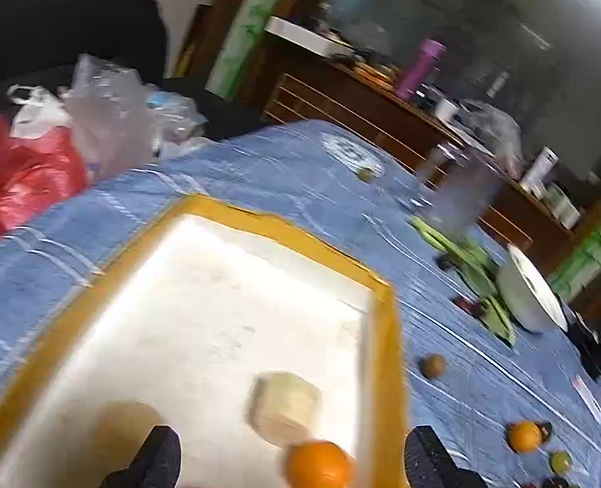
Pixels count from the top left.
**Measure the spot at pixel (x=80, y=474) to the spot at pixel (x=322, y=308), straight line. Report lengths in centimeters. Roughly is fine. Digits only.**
23

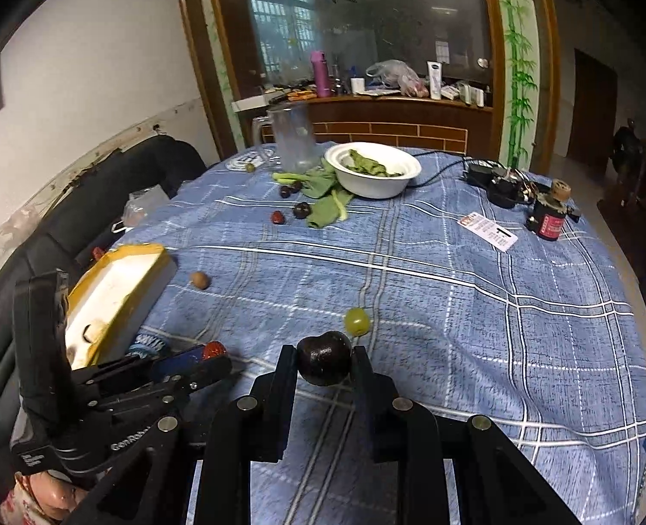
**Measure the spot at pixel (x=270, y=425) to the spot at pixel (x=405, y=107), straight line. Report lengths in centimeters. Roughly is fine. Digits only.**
111

